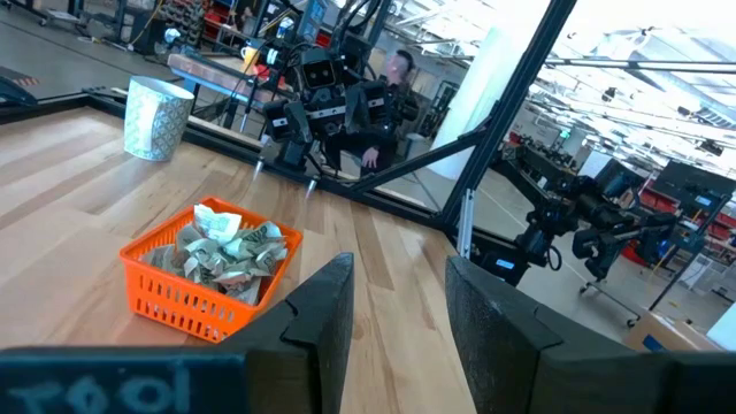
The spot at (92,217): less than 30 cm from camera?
no
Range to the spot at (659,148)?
about 382.3 cm
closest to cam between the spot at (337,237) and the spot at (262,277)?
the spot at (262,277)
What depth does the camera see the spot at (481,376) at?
about 8.0 cm
